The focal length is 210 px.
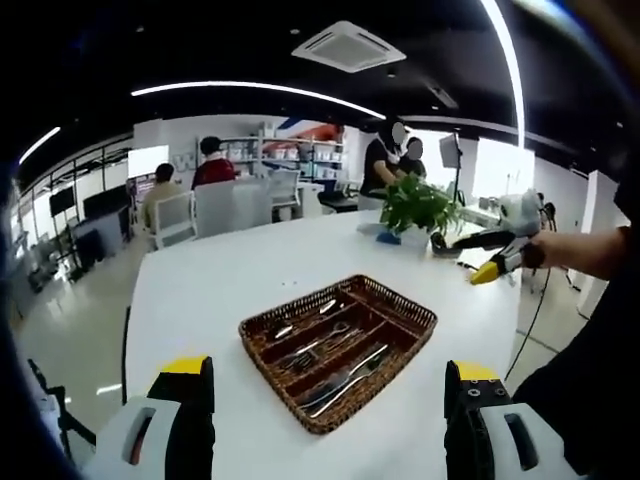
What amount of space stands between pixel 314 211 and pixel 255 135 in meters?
2.65

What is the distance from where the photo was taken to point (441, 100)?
2.87 metres

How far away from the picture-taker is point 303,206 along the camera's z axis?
9.942 ft

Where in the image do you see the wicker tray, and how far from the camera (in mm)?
[415, 318], 455 mm

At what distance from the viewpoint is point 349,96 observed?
3.59 meters

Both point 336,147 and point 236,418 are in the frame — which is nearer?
point 236,418

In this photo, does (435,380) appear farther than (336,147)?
No

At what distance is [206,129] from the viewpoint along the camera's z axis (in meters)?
3.27

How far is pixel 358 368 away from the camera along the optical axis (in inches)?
13.43

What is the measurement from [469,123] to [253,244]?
5.11 meters

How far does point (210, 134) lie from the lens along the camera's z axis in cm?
337.2

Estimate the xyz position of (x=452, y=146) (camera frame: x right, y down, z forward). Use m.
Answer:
(1.210, -1.113, 1.630)

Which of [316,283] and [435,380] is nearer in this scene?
[435,380]

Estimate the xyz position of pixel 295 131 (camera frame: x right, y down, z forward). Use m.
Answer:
(-0.866, -3.055, 4.376)

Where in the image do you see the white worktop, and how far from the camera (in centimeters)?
(220, 290), 53.1 centimeters

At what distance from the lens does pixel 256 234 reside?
0.95 m

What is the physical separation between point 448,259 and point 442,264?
0.261 feet

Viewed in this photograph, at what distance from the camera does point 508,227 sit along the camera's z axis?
0.27m

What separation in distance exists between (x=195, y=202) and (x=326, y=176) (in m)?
4.69
